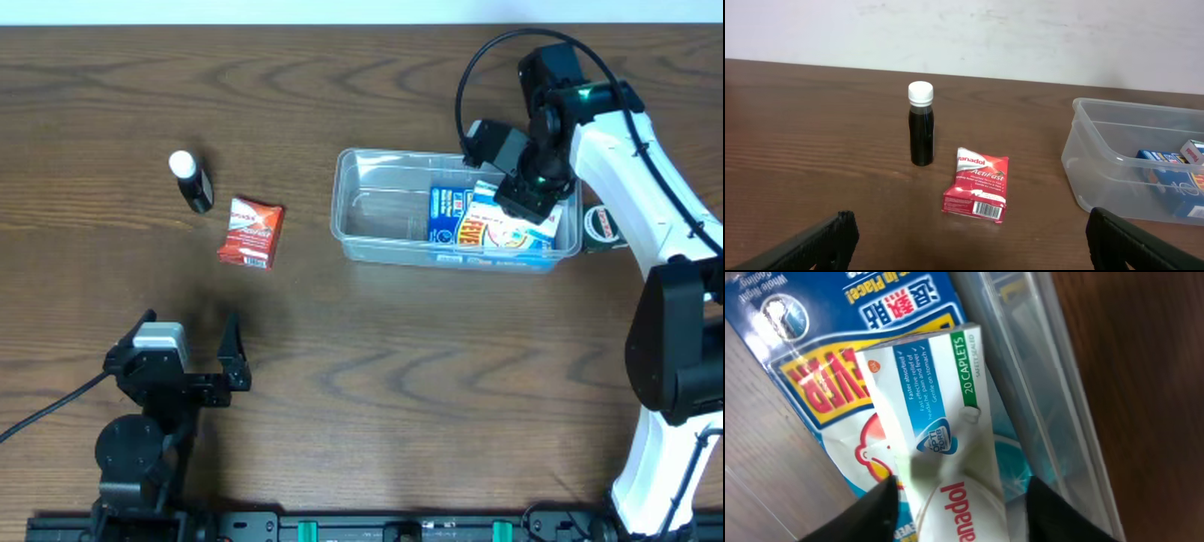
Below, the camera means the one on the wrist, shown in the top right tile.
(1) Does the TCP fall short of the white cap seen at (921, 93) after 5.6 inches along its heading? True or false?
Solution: true
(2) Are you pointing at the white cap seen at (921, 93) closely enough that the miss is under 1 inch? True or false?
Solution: false
